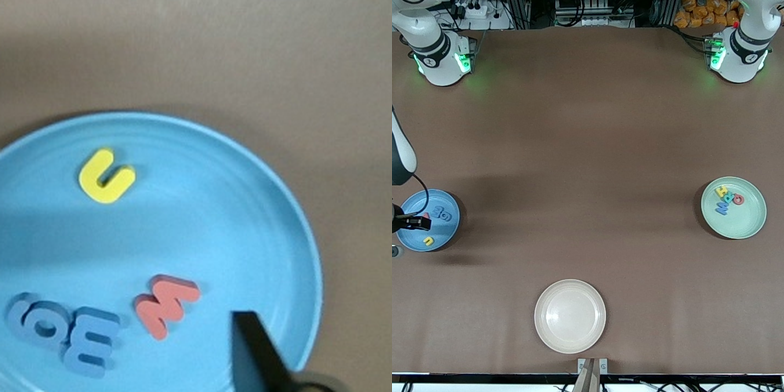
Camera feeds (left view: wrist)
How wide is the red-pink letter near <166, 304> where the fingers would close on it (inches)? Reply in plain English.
Best guess: 1.3 inches.
